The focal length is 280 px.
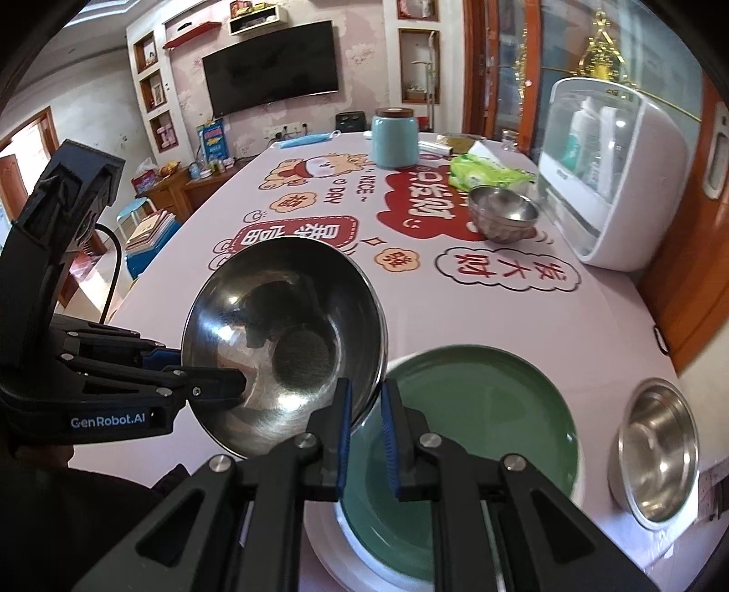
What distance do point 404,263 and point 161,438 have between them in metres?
0.348

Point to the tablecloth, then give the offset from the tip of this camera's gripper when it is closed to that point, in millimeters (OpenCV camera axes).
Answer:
(524, 327), offset (172, -21, 139)

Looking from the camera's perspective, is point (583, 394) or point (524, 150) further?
point (524, 150)

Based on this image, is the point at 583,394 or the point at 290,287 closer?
the point at 290,287

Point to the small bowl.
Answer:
(659,451)

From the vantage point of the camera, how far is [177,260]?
402 millimetres

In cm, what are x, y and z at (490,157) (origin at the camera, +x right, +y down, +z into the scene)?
(23.3, -29.3, 42.4)

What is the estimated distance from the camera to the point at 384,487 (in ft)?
0.521

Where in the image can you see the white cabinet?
(611, 172)

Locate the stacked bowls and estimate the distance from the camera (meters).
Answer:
(504,218), 0.312 meters

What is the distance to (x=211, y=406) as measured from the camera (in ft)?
0.447

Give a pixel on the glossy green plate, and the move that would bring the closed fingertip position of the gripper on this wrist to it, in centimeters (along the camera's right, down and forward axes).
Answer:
(492, 410), offset (9.2, 3.4, 5.1)

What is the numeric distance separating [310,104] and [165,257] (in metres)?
1.968

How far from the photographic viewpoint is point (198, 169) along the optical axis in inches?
72.95

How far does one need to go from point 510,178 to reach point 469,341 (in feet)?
1.086

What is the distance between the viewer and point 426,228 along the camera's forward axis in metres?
0.396

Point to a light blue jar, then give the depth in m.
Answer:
[394,138], 0.507 m

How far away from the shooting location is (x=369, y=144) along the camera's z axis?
2.351ft

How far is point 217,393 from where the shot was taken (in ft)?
0.439

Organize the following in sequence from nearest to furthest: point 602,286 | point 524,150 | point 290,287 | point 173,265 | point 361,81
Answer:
1. point 290,287
2. point 602,286
3. point 173,265
4. point 524,150
5. point 361,81

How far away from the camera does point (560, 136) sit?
33.2 centimetres

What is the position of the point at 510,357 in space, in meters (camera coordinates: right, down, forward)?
(0.110, 0.033, 0.190)

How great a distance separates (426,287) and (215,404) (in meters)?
0.251
